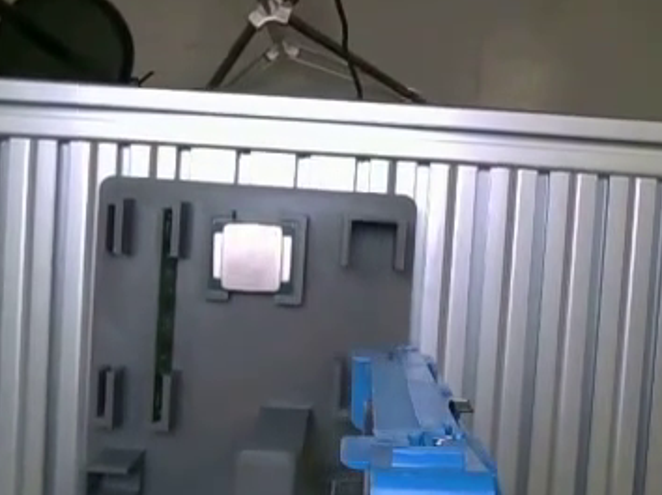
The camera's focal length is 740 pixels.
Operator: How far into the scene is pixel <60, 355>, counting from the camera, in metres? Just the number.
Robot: 0.486
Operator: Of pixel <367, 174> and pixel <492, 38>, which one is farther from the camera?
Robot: pixel <492, 38>
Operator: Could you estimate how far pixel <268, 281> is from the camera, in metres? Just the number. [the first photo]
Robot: 0.471
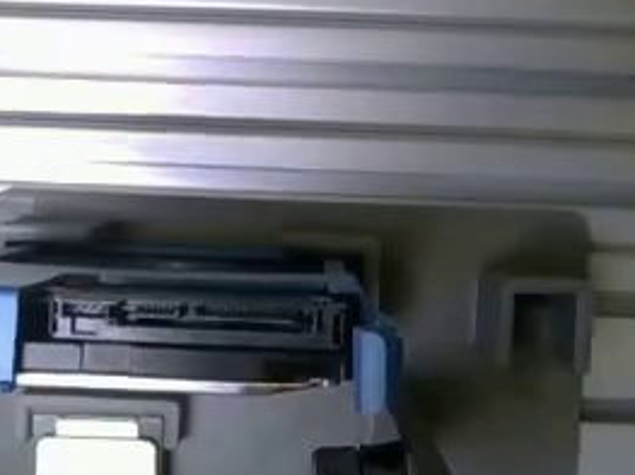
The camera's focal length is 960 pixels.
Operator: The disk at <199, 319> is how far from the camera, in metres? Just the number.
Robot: 0.204
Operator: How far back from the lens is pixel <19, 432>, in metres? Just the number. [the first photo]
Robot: 0.480
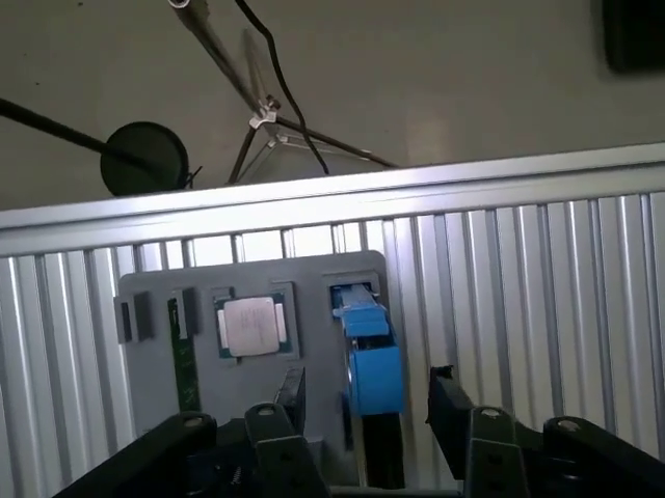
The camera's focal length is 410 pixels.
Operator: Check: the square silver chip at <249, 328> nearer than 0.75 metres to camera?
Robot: Yes
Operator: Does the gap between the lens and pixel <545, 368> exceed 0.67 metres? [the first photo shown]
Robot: No
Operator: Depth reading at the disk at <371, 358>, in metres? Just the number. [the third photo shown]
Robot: 0.158
